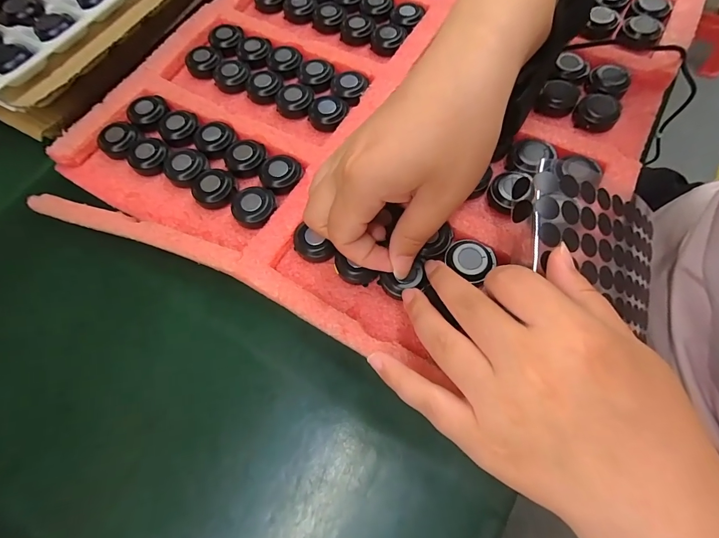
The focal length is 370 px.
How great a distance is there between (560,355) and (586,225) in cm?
10.2

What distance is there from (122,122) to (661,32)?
0.44 meters

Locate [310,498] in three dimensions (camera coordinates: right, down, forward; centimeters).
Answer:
(-2.7, 12.7, 20.5)

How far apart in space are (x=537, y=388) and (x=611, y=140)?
223 millimetres

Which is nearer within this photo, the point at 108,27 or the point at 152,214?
the point at 152,214

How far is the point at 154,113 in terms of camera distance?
289 mm

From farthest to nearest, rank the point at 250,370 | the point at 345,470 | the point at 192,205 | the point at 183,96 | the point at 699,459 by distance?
the point at 183,96 > the point at 192,205 > the point at 250,370 > the point at 345,470 > the point at 699,459

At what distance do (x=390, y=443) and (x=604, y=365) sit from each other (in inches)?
4.94

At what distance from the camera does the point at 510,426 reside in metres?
0.15

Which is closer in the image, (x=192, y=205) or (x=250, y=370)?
(x=250, y=370)

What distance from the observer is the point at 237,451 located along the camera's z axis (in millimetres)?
215

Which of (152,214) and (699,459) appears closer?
(699,459)

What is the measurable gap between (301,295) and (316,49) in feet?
0.72

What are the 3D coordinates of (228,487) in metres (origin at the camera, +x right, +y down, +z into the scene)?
(-0.074, 0.122, 0.207)

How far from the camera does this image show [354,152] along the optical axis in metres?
0.18

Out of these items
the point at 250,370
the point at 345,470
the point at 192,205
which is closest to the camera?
the point at 345,470

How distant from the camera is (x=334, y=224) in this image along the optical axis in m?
0.20

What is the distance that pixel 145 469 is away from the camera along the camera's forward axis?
0.692 ft

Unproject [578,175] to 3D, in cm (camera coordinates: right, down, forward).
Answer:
(14.8, -6.3, 25.0)

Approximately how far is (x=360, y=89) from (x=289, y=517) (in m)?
0.29

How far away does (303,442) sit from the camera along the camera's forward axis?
0.22 metres

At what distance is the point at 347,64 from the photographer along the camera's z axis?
12.01 inches

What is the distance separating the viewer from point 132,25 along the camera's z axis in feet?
1.04
